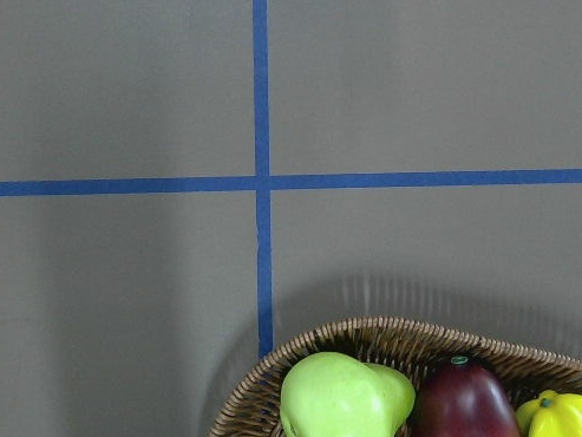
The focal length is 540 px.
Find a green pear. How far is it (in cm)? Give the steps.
Location: (345, 405)
Endpoints: (280, 408), (411, 408)
Size in the image = 411 - 280 = 131 px
Actual size ≈ 8.2 cm
Distance from the camera = focal length * actual size / size in the image = 540 * 8.2 / 131 = 33.8 cm
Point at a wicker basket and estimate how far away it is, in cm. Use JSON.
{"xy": [244, 434], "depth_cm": 36.2}
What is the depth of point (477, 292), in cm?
38.7
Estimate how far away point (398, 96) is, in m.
0.39
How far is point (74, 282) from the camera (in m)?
0.38
